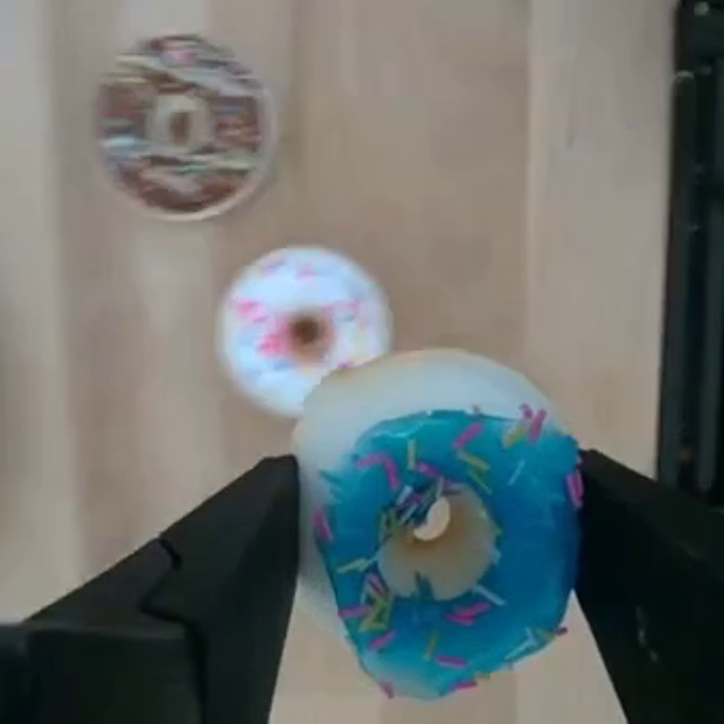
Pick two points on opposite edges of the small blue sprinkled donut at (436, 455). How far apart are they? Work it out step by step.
Real span: about 3.7 cm
Opposite edges: (307, 528), (578, 519)
Span in the image = sqrt((578 - 307)^2 + (528 - 519)^2) = 271 px
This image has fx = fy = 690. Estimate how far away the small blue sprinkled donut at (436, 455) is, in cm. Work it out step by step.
Distance from the camera = focal length * real span / span in the image = 690 * 3.7 / 271 = 9.4 cm
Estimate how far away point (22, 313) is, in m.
0.202
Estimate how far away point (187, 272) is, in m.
0.204
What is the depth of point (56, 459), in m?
0.210
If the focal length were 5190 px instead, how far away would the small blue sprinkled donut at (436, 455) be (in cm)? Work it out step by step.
Distance from the camera = focal length * real span / span in the image = 5190 * 3.7 / 271 = 70.9 cm
